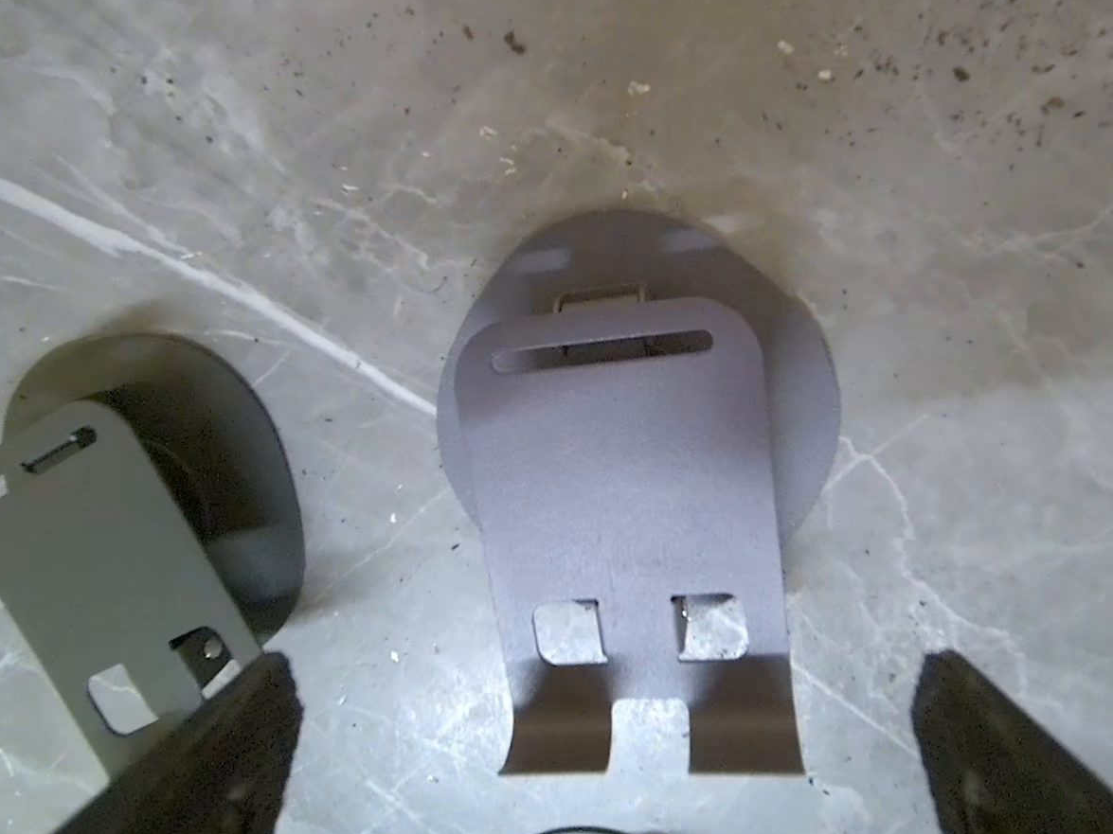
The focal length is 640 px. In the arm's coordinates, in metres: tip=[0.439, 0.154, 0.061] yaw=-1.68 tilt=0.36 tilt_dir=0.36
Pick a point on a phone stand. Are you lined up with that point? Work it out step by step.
Phone stand: pixel (624, 489)
Where the gripper would land: (625, 577)
Error right in the image ≈ 0.000 m
Error up in the image ≈ 0.017 m
Image right, in the arm's axes = (cos(yaw), sin(yaw)) = (cos(-1.68), sin(-1.68)) = (-0.109, -0.994)
Image up, in the arm's axes = (-sin(yaw), cos(yaw)) = (0.994, -0.109)
Move = error right × image right + error up × image up = 0.000 × (-0.109, -0.994) + 0.017 × (0.994, -0.109) = (0.017, -0.002) m
New position = tip + move = (0.439, 0.154) + (0.017, -0.002) = (0.456, 0.152) m
Distance to move = √(0.017² + (-0.002)²) = 0.017 m
Lined up (within 0.02 m)? 0.017 < 0.02, so yes
